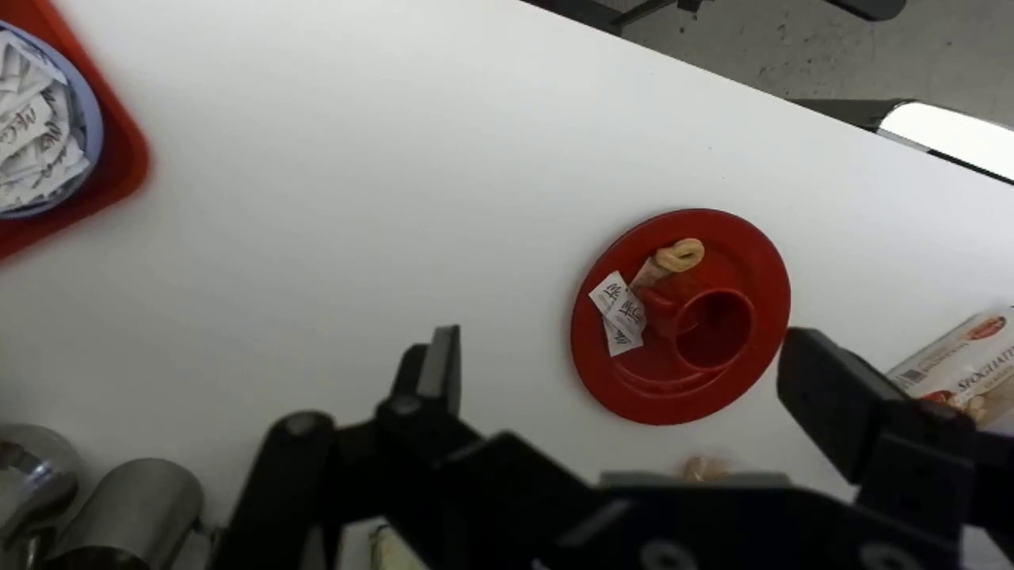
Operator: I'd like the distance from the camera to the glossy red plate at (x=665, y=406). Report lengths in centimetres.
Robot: 68.6 cm or so.
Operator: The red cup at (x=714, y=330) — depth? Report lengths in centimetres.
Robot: 65.8 cm.
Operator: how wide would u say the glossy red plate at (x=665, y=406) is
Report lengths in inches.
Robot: Approximately 10.2 in.
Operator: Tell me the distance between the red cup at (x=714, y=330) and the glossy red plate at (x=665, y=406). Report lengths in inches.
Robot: They're about 4.2 in apart.
